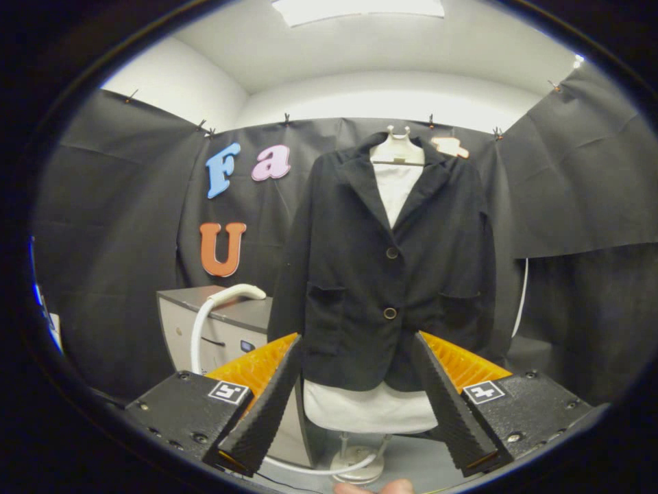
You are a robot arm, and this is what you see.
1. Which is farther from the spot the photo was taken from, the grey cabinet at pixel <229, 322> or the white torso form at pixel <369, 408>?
The grey cabinet
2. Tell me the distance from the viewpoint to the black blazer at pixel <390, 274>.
38.9 centimetres
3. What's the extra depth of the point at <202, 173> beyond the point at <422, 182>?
67.3 centimetres
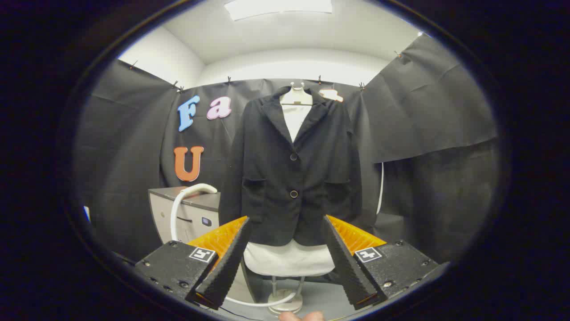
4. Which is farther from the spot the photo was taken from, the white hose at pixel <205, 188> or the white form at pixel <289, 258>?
The white hose
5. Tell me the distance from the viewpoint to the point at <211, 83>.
105.3 centimetres
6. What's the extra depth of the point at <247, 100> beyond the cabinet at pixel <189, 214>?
55.9 centimetres
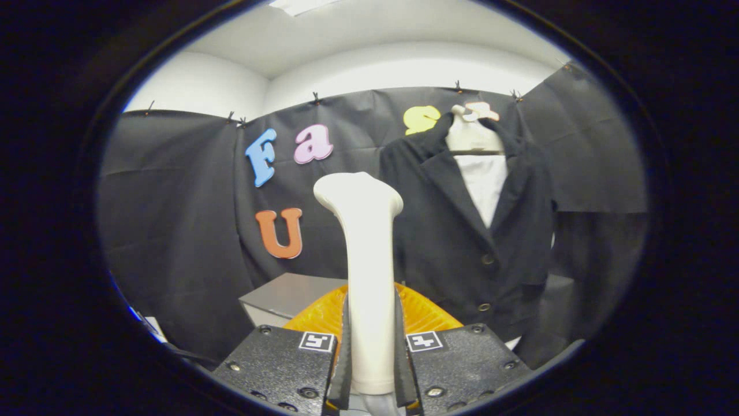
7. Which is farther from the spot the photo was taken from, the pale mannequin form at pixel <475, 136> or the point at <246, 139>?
The point at <246, 139>
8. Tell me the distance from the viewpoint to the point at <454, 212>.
29.8 centimetres
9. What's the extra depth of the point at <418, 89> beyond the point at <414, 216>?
44.0 centimetres
